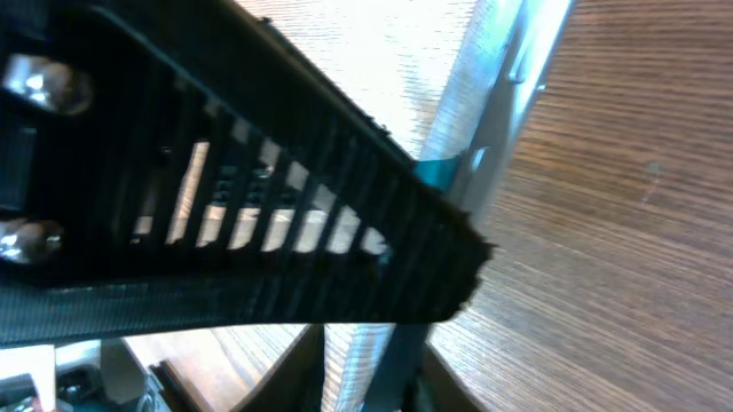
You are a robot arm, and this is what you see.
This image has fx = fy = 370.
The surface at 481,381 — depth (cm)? 19
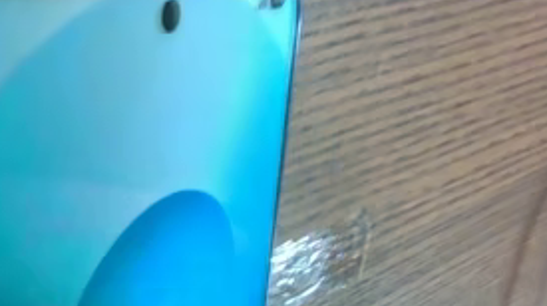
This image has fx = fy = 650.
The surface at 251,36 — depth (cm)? 9
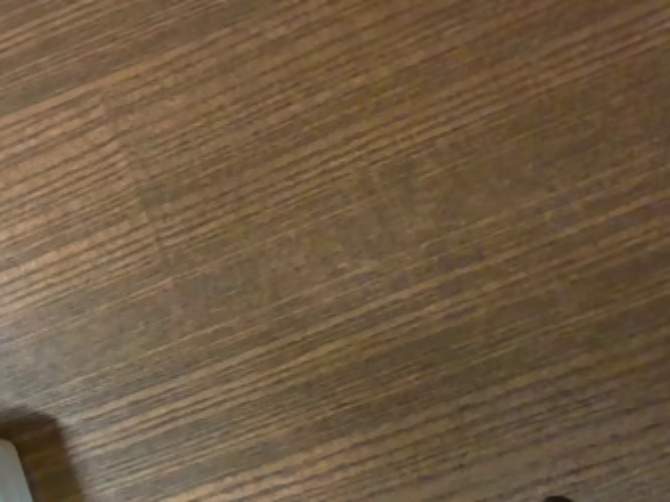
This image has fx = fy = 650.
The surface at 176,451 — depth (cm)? 16
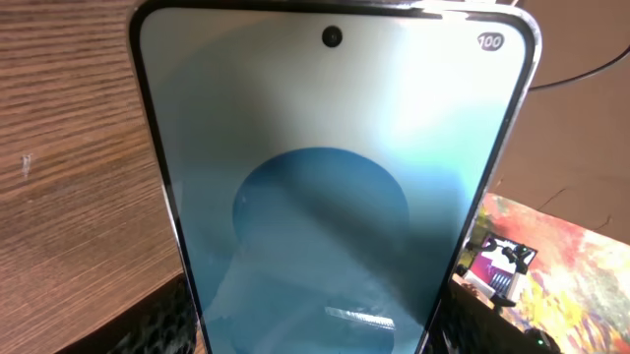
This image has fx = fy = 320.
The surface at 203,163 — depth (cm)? 7
